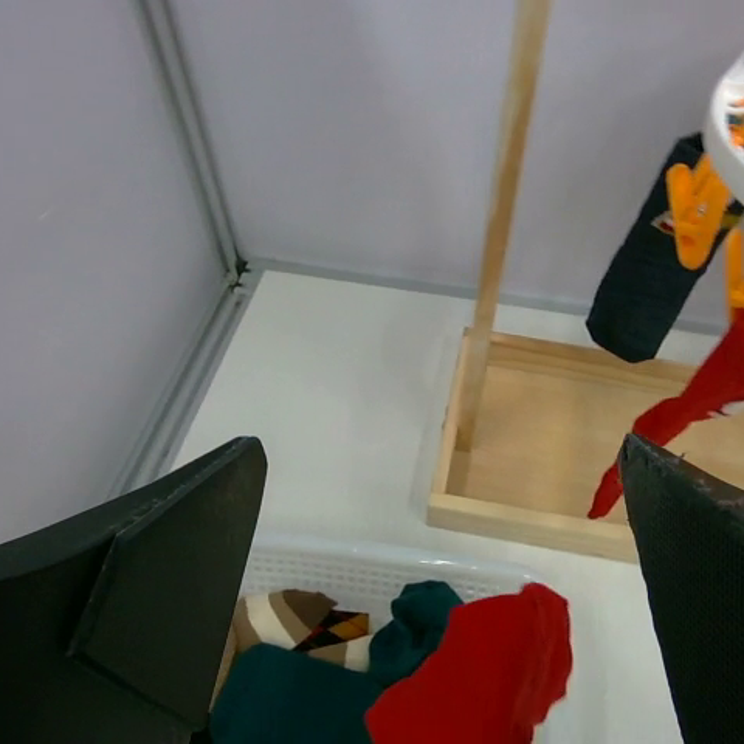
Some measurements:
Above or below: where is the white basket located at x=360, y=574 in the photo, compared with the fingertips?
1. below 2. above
1. below
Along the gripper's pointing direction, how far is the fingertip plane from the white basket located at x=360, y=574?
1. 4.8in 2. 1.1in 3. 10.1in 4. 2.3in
1. 4.8in
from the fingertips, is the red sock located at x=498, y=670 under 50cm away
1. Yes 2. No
1. Yes
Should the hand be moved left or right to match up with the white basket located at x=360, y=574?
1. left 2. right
1. left
